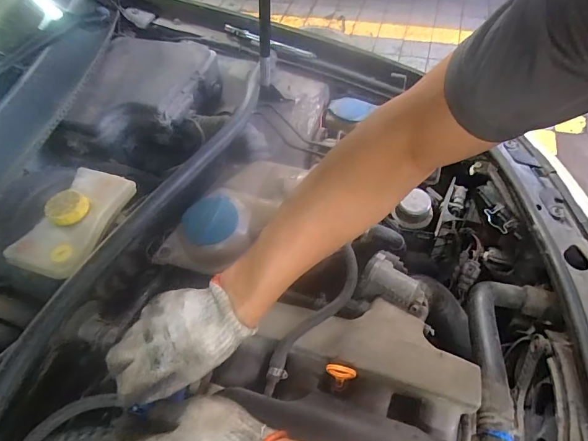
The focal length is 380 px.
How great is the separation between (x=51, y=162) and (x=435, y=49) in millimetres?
2117

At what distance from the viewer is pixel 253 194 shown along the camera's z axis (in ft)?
1.909

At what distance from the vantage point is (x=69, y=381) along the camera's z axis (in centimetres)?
53.4

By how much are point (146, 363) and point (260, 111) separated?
0.474m

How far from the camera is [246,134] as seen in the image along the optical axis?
2.115 feet

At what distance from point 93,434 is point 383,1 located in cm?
283.0

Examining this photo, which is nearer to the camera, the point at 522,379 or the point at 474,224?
the point at 522,379

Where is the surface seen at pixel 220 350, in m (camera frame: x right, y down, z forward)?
(-0.073, 0.131, 0.391)

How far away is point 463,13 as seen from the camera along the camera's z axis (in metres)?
2.210

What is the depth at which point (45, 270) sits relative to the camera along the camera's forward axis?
0.504m

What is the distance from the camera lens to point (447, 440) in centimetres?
44.5

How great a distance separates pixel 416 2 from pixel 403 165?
2632mm

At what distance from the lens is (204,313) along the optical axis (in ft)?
1.292

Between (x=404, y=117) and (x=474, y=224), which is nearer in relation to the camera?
(x=404, y=117)

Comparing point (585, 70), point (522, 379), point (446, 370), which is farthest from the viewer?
point (522, 379)

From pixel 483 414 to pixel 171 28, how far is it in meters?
0.919

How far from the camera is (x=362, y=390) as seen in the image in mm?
486

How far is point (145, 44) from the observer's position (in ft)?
2.555

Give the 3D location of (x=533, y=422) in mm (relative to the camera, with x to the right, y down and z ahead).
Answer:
(405, 341, 626)

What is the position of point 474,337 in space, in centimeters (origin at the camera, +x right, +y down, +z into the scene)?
(26.5, 17.2, 54.8)

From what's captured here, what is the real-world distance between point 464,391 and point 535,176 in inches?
16.84

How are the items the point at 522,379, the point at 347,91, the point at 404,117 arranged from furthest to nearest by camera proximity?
the point at 347,91 → the point at 522,379 → the point at 404,117

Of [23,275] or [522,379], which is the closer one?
[23,275]
